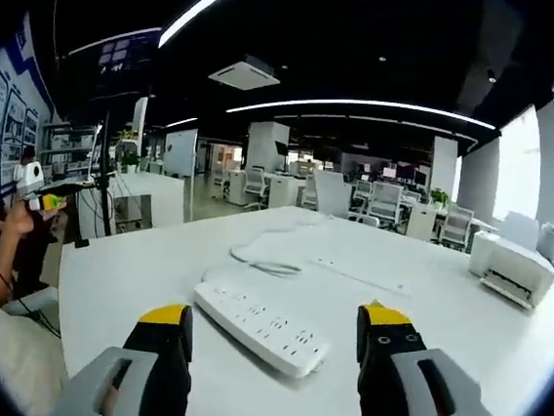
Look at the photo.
- Of point x=226, y=236 and point x=357, y=199, which one is farther from the camera?
= point x=357, y=199
- Depth estimate for point x=128, y=173, please. Give it in m. Leave out the unit.
= 2.45
- depth of point x=429, y=139
Give it in m. Leave out the unit.
= 4.24
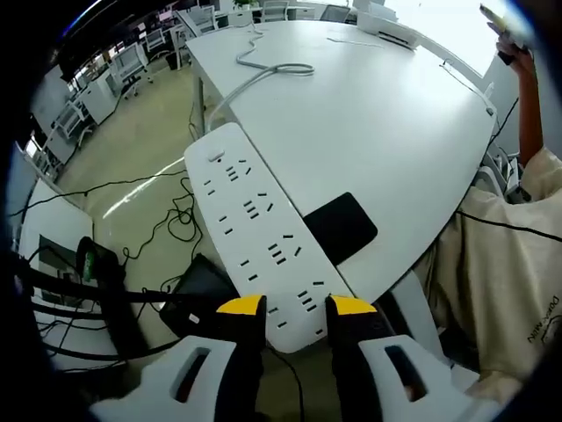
- Of point x=432, y=306 and point x=279, y=315, which one is farther from the camera?
= point x=432, y=306
- Depth estimate for point x=327, y=265, please. Give it in m. Leave out the unit.
= 0.13
- depth of point x=368, y=145
Give it in m. Leave out the unit.
= 0.20
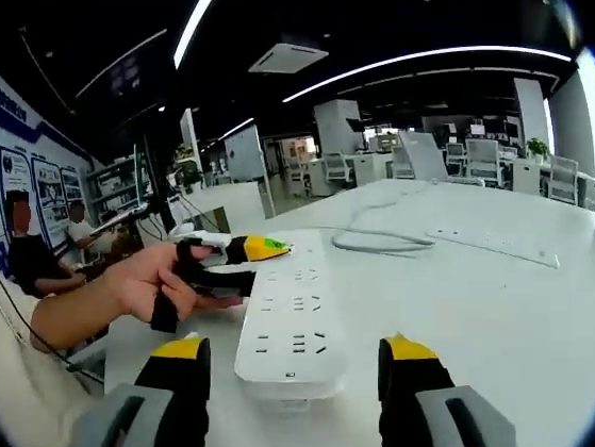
- Of point x=229, y=400 and point x=343, y=120, which one is farther from the camera?
= point x=343, y=120
- Depth estimate for point x=382, y=158, please. Give it in m. Leave out the unit.
= 3.41
- depth of point x=269, y=275
Give it in m. Leave out the unit.
= 0.21
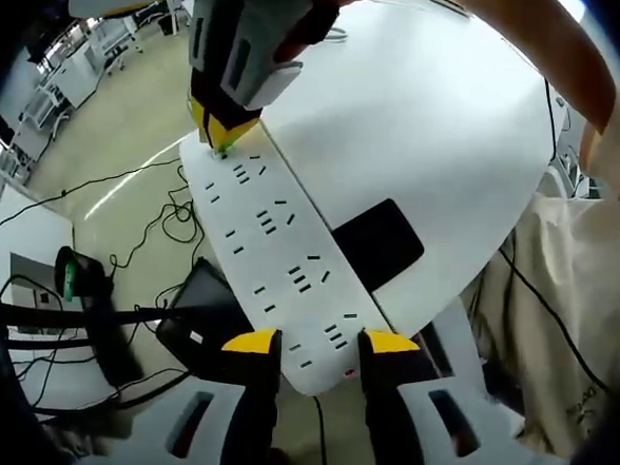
- Of point x=499, y=276 and point x=402, y=315, which one is farther from the camera?
= point x=499, y=276
- Depth estimate for point x=170, y=128, please. Give it in m. Leave out the unit.
= 1.06
- depth of point x=257, y=146
Give it in m. Leave out the unit.
= 0.15
